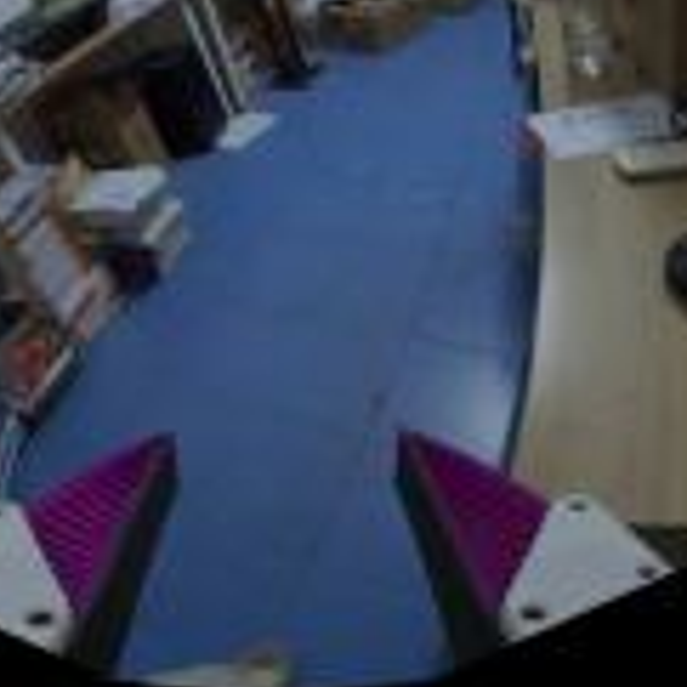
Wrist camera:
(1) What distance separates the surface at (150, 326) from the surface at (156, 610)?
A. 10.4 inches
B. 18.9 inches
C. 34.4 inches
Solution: C
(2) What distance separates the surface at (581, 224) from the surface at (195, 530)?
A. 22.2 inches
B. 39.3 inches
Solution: B
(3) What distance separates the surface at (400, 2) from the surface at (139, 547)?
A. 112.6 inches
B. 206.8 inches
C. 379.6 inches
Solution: A
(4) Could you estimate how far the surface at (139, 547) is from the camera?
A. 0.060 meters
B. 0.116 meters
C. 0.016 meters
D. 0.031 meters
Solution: B
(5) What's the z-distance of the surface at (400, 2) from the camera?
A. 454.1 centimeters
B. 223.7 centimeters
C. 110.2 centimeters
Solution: B
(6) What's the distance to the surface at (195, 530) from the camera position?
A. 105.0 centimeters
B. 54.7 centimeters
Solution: A
